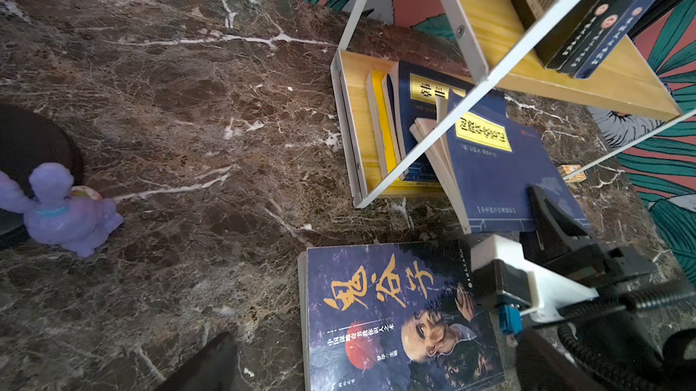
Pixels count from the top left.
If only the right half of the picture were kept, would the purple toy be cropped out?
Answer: yes
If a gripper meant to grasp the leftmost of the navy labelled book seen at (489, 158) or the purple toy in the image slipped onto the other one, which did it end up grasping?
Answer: the navy labelled book
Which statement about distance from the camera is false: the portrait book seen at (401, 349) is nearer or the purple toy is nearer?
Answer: the portrait book is nearer
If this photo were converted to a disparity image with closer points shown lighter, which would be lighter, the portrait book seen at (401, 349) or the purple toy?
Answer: the purple toy
